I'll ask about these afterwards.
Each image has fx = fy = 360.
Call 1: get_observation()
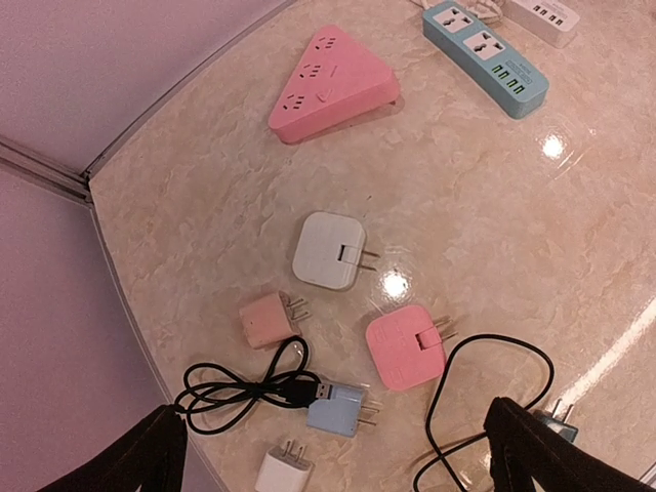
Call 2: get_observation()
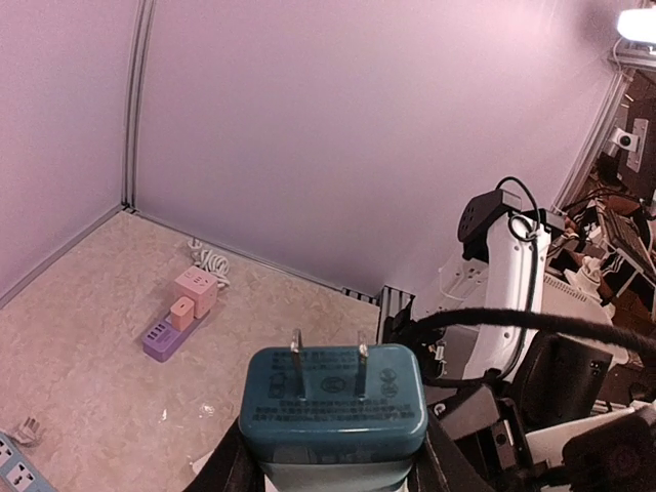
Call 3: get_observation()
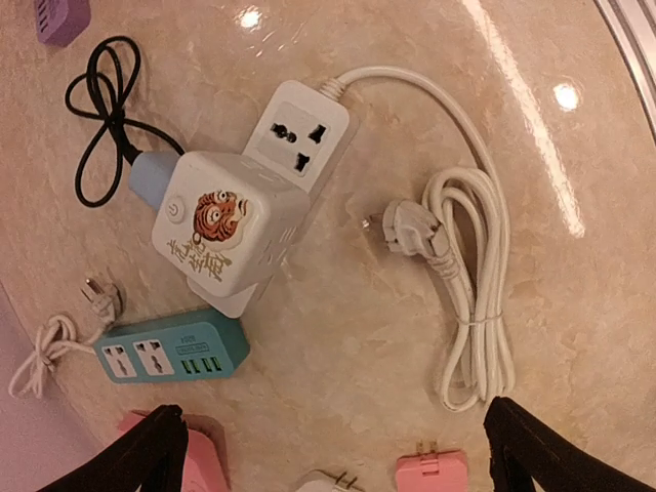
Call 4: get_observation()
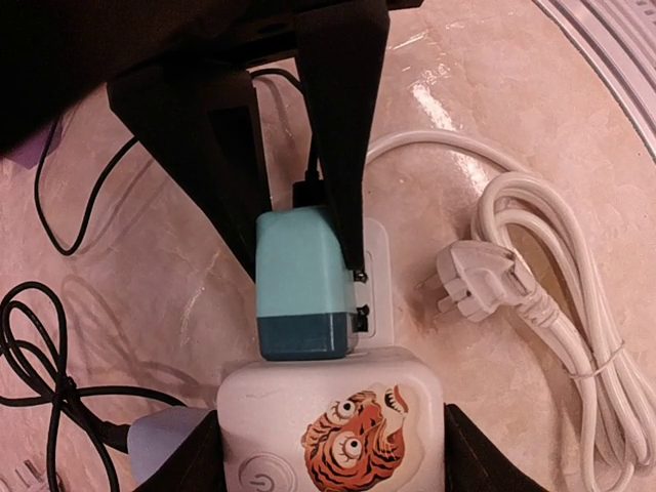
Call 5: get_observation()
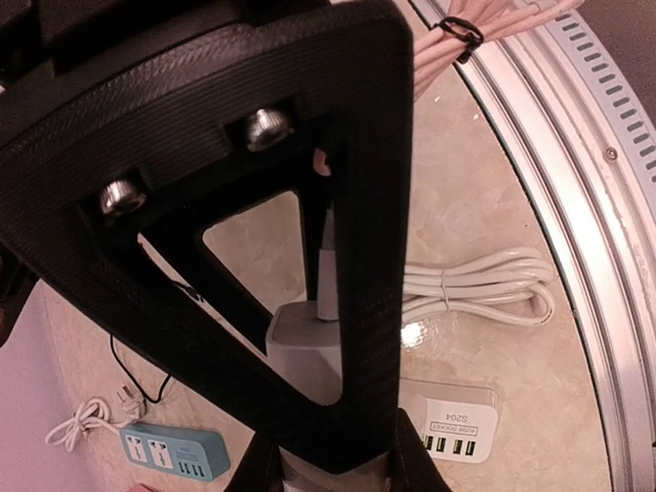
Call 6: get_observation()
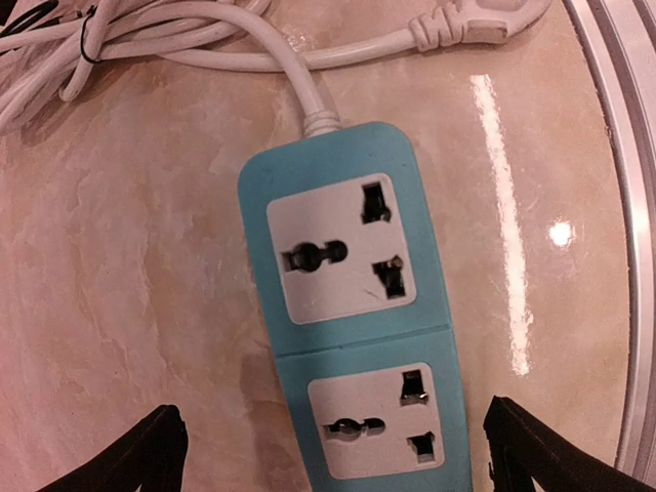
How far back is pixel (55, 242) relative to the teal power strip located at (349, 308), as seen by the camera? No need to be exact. around 6 centimetres
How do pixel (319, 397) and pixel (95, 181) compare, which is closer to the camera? pixel (319, 397)
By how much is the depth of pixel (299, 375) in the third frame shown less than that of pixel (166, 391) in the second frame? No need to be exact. 22 centimetres
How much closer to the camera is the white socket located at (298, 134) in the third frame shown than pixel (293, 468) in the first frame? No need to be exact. 8 centimetres
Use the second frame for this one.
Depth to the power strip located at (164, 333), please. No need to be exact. around 56 centimetres
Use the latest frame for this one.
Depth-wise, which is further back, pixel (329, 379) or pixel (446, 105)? pixel (446, 105)
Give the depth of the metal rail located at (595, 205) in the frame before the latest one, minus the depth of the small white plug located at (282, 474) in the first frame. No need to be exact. -6 centimetres
